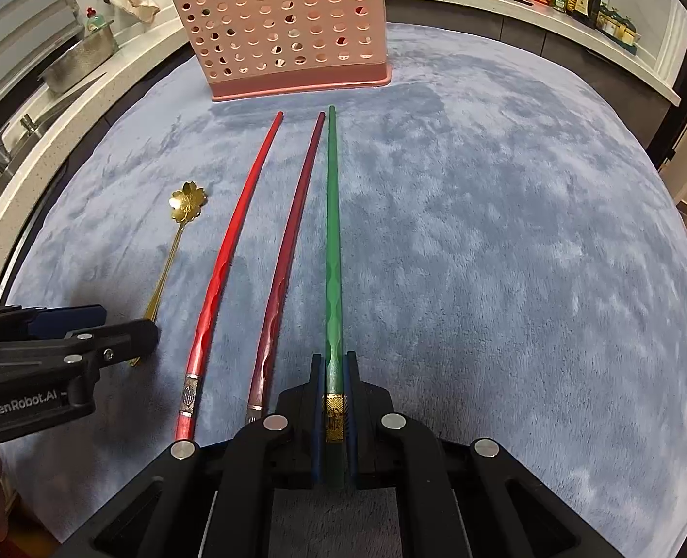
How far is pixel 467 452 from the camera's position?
0.213ft

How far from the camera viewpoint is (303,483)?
6.2cm

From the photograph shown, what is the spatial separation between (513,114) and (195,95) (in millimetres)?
325

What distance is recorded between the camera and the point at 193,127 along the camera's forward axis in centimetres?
22.7

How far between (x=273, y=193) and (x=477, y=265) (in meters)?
0.120

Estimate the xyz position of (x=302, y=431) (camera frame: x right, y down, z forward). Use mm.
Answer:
(-11, 42, 75)

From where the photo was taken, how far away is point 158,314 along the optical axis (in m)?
0.143

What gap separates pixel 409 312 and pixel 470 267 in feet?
0.127

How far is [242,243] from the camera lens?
0.516ft

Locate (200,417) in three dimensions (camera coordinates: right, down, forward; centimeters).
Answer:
(-6.5, 6.3, 11.6)

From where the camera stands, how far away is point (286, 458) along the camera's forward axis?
6.6 cm

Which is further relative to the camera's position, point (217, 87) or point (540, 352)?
point (217, 87)

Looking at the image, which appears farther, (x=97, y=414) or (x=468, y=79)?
(x=468, y=79)

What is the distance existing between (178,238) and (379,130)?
15.0 centimetres

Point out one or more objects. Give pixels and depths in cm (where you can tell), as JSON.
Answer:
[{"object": "pink perforated utensil basket", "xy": [285, 36], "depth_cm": 18.8}, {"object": "dark red chopstick", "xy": [287, 254], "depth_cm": 14.9}, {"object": "blue plush mat", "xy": [503, 235], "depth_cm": 14.2}, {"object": "white counter", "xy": [67, 124]}, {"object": "green chopstick", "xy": [332, 235], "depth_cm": 15.1}, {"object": "bright red chopstick", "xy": [226, 250], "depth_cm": 15.1}]

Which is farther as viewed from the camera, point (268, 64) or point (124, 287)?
point (268, 64)

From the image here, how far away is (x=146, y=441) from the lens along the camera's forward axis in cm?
11.0

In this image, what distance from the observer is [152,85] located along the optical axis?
15.06 inches
